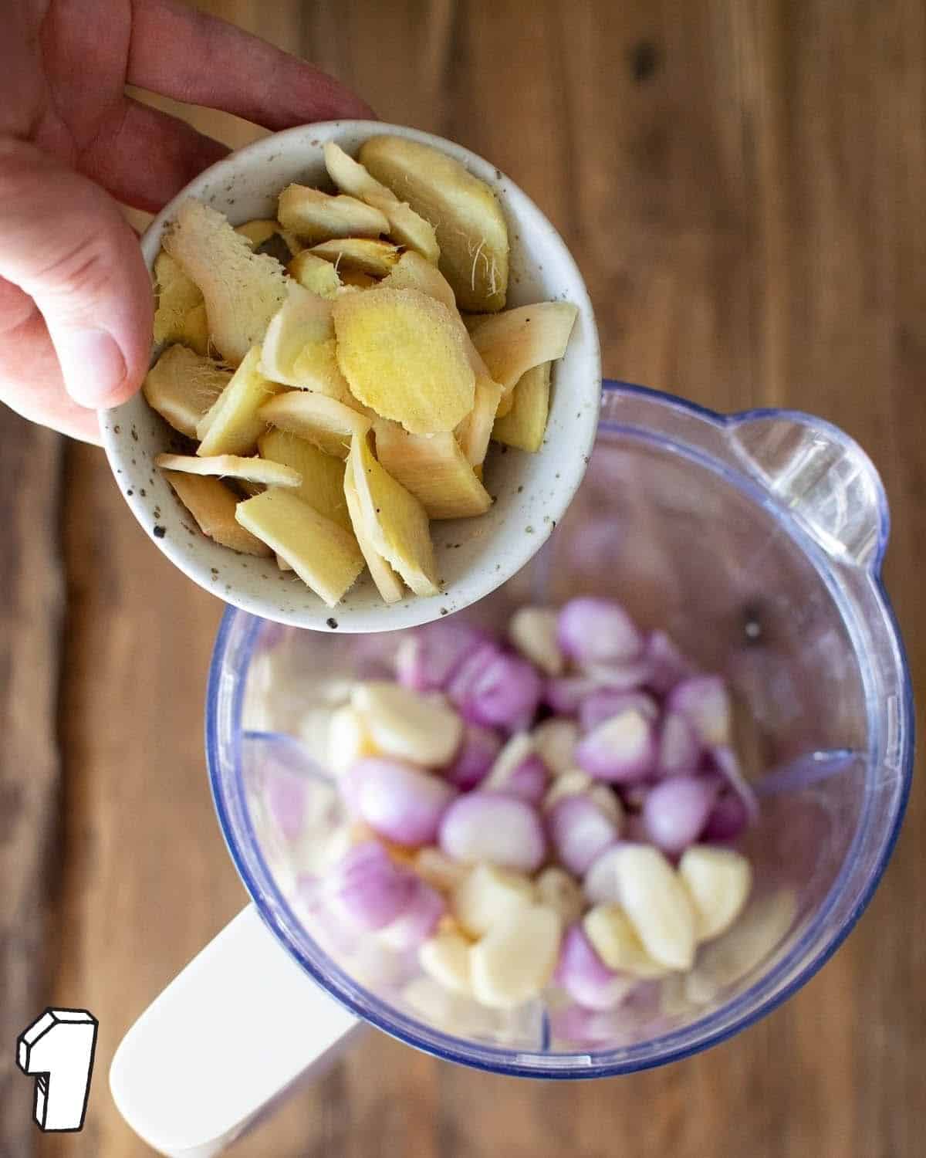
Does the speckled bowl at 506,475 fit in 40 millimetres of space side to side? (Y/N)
N

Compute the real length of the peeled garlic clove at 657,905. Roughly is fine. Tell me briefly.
Approximately 31 millimetres.

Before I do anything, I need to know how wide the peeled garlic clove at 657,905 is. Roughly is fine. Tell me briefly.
Close to 14 millimetres.

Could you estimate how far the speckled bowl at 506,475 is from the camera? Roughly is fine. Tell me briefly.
About 308 millimetres from the camera.

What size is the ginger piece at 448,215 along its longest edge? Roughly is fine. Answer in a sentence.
It's about 38 millimetres long.

